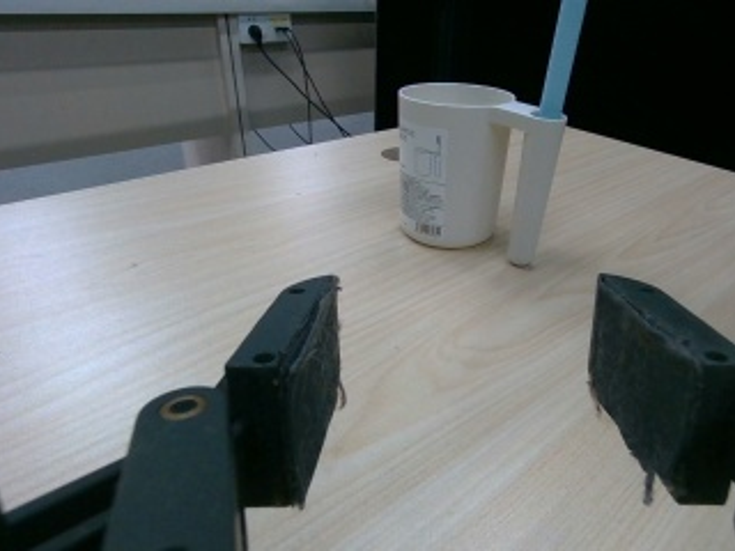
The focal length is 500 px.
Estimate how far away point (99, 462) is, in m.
0.187
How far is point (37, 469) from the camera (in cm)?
18.3
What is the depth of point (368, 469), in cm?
19.2
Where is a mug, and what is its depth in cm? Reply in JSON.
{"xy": [453, 161], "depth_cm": 30.8}
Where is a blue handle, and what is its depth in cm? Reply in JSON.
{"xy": [563, 53], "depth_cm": 27.3}
